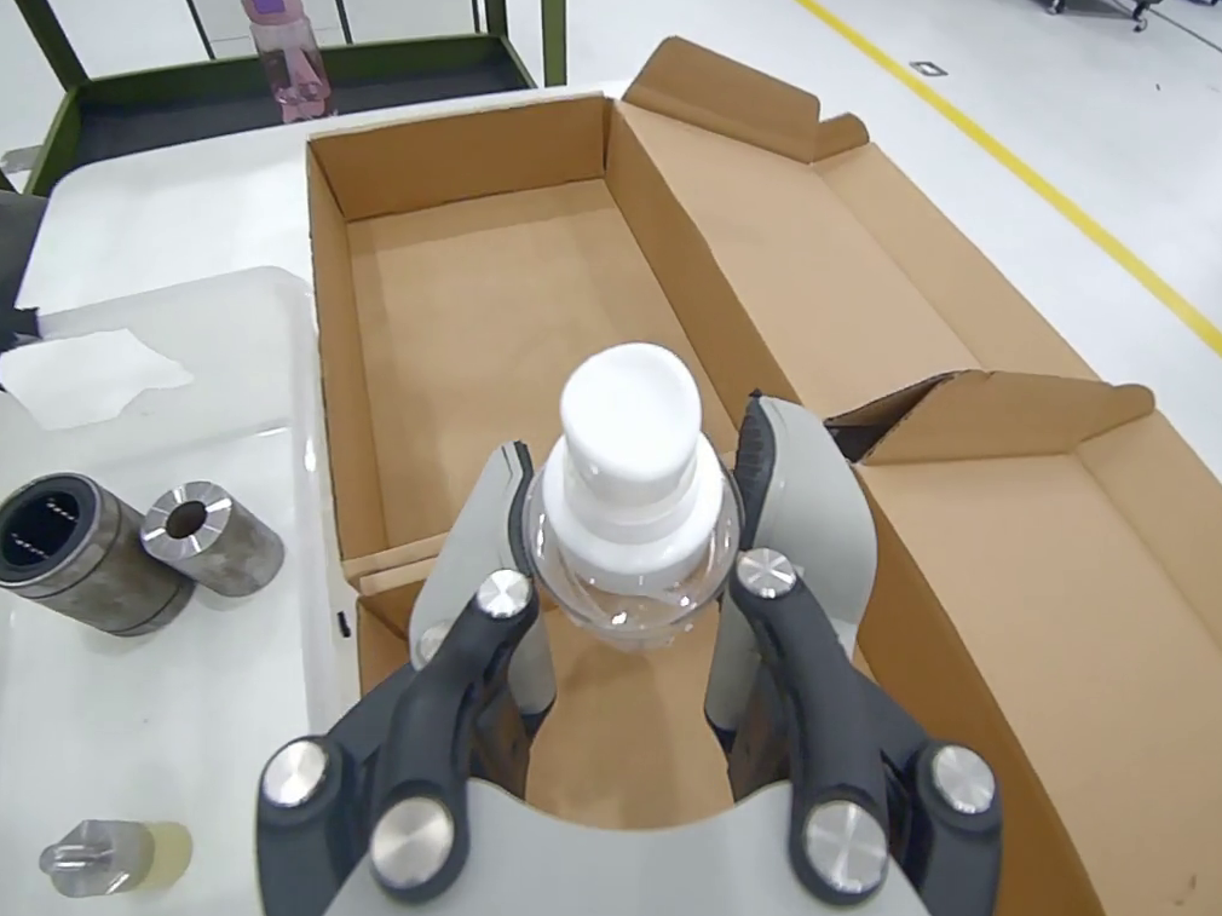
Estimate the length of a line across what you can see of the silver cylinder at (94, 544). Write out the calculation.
Physical size ≈ 5.4 cm
Endpoints: (64, 614), (116, 497)
Size in pixels = sqrt((116 - 64)^2 + (614 - 497)^2) = 128 px
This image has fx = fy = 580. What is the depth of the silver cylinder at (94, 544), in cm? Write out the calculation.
Depth = focal length * physical size / size in pixels = 580 * 5.4 / 128 = 24.5 cm
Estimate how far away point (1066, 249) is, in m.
1.533
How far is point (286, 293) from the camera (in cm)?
26.8
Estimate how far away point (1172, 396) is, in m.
1.254
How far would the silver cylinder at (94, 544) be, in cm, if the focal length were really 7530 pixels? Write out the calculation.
Depth = focal length * physical size / size in pixels = 7530 * 5.4 / 128 = 317.7 cm
